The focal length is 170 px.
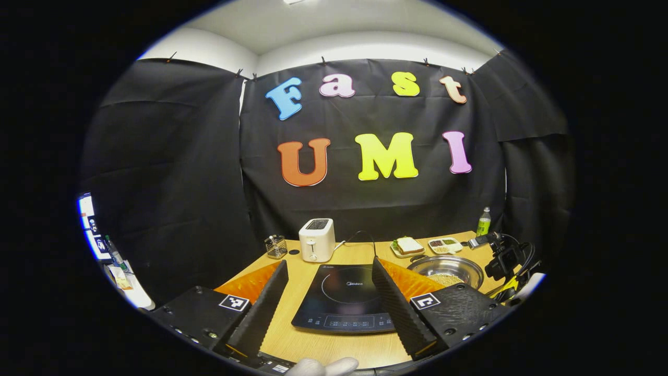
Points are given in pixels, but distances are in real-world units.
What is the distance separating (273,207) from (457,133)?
1.225 meters

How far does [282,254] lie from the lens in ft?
2.225

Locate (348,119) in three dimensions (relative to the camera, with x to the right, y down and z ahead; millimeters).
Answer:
(85, -467, 862)

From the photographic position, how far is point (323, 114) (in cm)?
87.0

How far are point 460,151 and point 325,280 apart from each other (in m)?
1.022

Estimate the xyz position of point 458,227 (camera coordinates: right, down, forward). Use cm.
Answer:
(78.7, 25.6, 80.4)

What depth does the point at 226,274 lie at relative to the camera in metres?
0.695

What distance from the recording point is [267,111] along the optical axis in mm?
882

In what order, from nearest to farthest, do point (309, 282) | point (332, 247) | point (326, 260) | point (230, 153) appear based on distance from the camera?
point (309, 282)
point (326, 260)
point (332, 247)
point (230, 153)

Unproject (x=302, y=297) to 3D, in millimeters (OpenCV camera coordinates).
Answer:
(-91, 359, 398)

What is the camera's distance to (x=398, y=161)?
856mm

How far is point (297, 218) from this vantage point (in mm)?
927

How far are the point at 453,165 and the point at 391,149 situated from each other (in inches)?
15.63

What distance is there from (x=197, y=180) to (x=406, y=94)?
129.8 cm

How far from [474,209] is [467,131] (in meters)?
0.556

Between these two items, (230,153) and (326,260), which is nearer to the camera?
(326,260)

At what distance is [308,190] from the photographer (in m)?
0.916

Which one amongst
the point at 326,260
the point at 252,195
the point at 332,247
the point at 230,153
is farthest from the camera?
the point at 252,195

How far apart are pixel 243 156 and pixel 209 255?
68.8 centimetres

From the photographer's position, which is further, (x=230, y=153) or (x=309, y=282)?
(x=230, y=153)

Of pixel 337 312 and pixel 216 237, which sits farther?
pixel 216 237

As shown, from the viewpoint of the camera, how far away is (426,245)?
65.8cm

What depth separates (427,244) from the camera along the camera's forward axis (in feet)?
2.190
